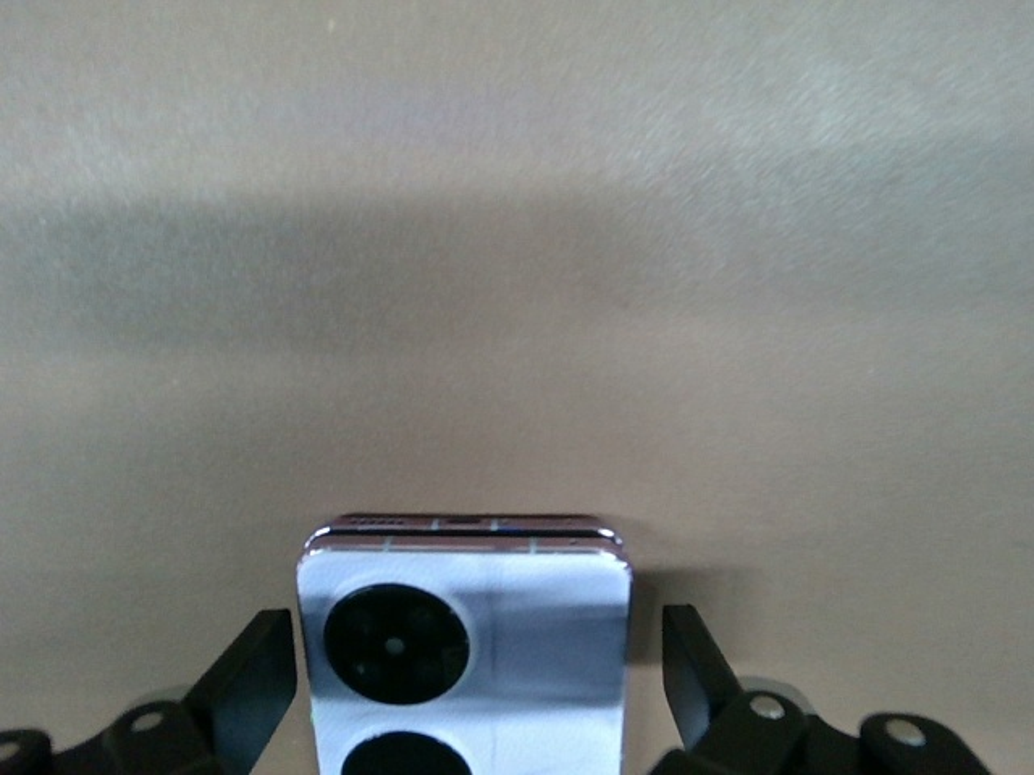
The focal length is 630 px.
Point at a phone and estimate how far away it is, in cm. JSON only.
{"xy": [464, 636], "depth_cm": 13.5}
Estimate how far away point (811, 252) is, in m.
0.130
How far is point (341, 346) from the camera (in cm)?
13.8
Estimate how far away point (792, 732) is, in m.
0.098
